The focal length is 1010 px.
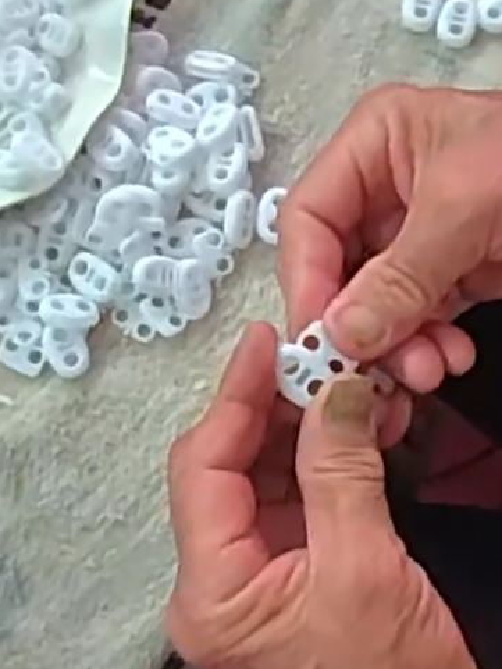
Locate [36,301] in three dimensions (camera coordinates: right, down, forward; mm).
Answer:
(-80, -12, 374)

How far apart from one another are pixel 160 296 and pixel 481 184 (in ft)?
0.437

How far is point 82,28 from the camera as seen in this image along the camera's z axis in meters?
0.391

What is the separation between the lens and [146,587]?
358 mm

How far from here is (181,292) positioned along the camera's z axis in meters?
0.381

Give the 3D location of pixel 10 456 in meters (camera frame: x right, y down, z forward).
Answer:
(-0.088, 0.045, 0.365)

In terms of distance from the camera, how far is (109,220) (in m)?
0.374

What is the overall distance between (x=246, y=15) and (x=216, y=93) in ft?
0.139

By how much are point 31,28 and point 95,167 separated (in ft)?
0.208

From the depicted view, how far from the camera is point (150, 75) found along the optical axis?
0.393 m

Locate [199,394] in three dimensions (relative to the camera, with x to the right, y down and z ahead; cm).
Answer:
(-2.0, 2.2, 37.7)

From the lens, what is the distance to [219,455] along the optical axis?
0.291 meters

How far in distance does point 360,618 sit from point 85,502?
5.08 inches

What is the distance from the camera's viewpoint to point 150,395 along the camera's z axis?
1.233ft

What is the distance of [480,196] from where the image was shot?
0.967ft

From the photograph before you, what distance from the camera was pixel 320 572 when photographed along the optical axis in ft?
0.931
